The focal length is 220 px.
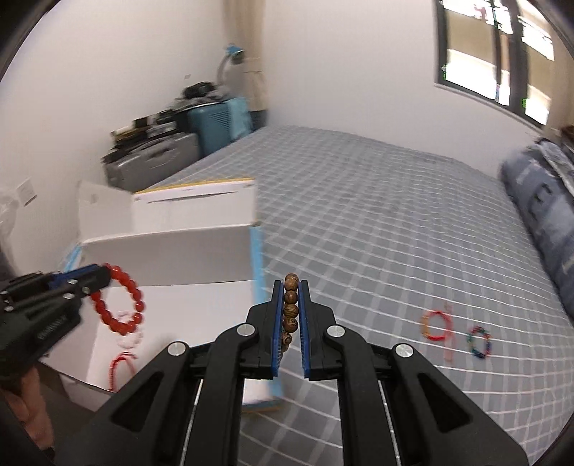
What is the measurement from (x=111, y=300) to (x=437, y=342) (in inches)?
23.32

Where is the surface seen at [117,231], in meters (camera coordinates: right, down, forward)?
(-0.410, -0.006, 0.398)

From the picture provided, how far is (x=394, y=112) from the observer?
36.15 inches

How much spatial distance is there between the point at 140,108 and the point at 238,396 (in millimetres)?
1228

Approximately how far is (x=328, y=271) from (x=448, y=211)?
53.4 cm

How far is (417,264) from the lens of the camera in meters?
0.426

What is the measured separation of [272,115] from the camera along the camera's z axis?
4.074ft

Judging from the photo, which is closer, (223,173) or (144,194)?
(144,194)

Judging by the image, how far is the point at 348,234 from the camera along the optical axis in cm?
51.0

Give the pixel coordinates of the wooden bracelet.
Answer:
[291,312]

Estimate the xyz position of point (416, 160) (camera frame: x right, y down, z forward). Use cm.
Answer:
(58.2, -34.7, 88.8)

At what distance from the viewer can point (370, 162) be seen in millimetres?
881

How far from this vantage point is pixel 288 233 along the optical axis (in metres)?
0.505

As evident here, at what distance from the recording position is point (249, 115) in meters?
1.161

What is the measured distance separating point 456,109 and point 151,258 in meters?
1.301

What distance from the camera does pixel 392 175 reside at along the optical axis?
80.6 centimetres

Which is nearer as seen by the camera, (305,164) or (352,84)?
(305,164)

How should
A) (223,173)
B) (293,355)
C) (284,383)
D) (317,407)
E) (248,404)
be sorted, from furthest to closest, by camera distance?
(223,173) → (293,355) → (284,383) → (317,407) → (248,404)

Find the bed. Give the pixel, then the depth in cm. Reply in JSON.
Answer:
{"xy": [358, 215], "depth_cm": 58.3}
